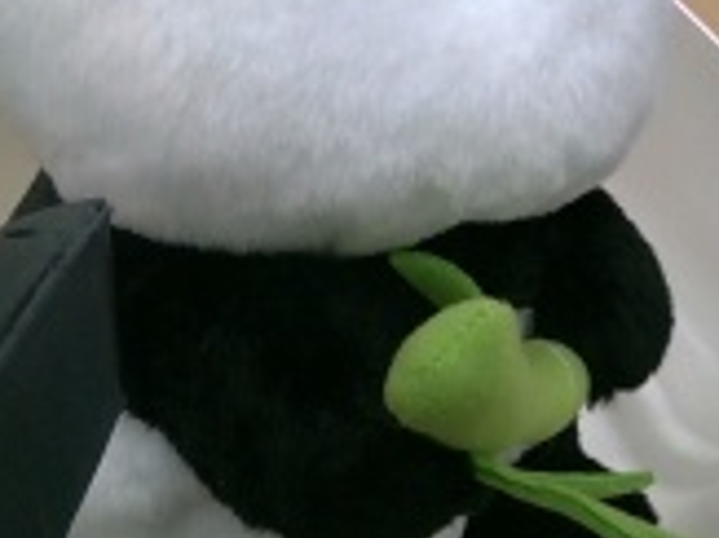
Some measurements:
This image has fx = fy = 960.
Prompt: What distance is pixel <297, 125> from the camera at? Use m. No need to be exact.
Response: 0.12 m

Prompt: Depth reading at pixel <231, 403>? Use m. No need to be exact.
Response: 0.14 m

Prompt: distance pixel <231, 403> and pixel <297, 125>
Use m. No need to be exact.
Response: 0.04 m

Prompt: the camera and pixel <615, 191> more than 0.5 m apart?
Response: no

